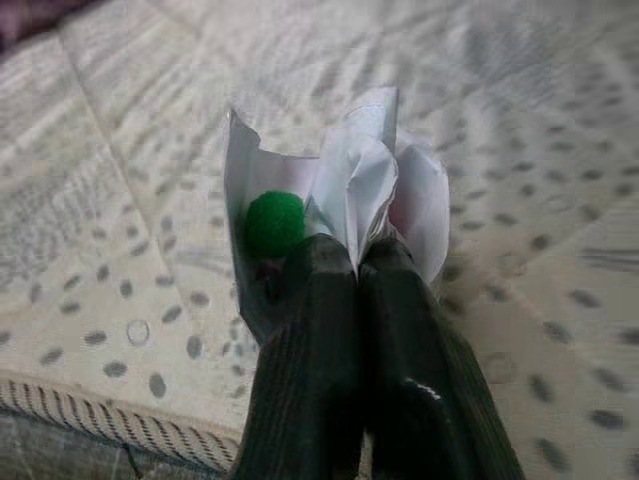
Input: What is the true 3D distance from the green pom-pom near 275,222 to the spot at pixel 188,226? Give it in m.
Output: 0.106 m
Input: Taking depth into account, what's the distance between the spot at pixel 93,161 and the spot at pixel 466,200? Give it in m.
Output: 0.213 m
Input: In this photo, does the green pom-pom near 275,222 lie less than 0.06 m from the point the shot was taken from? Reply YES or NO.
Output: NO
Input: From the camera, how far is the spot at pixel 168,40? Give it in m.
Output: 0.362 m
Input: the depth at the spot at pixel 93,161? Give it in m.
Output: 0.245 m
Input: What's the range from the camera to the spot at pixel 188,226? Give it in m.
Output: 0.195 m
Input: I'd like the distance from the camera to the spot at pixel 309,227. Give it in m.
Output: 0.108 m
